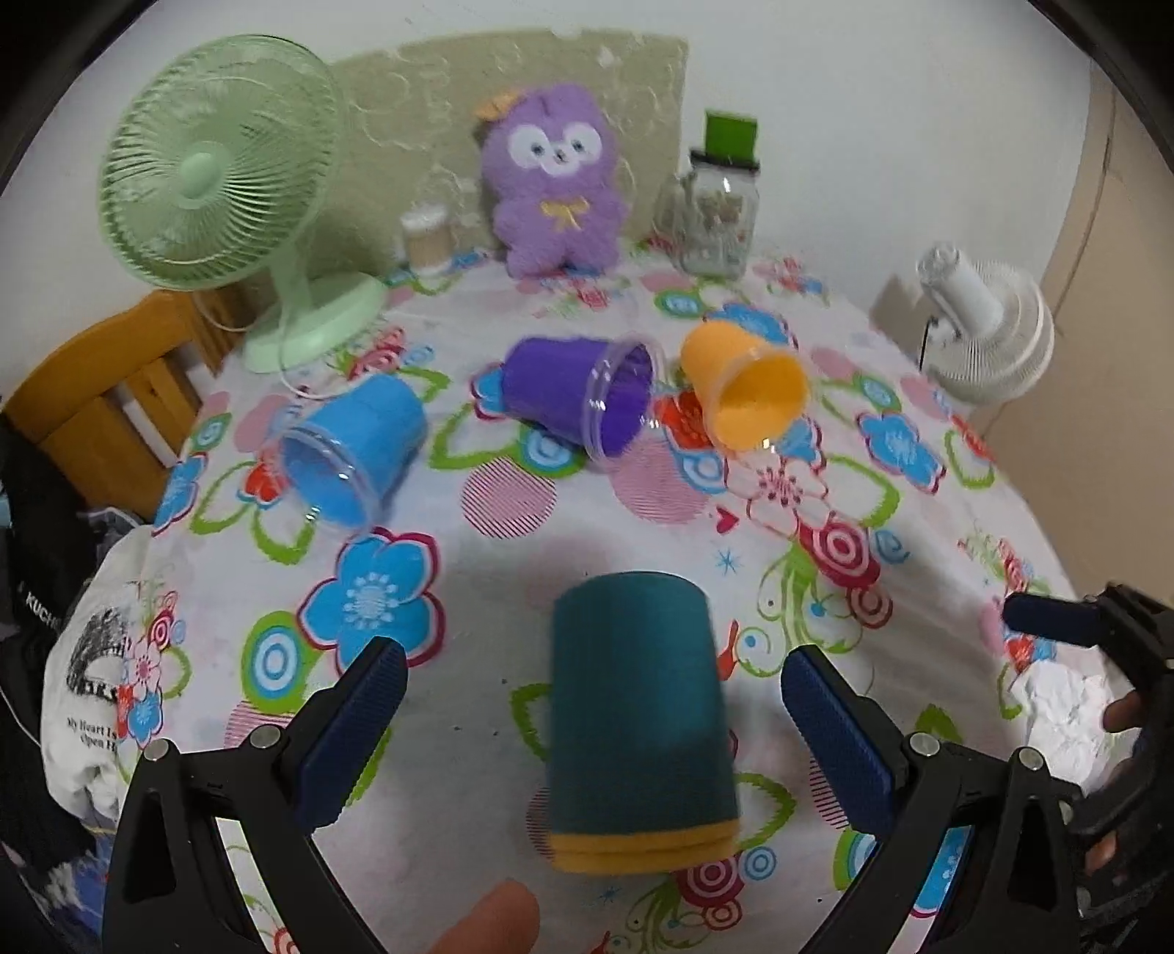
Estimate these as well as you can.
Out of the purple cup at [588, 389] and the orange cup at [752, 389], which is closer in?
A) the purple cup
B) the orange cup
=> A
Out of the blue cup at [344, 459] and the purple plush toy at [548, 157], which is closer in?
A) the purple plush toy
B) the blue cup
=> B
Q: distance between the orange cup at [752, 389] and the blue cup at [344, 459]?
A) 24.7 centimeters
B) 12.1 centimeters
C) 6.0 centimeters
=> A
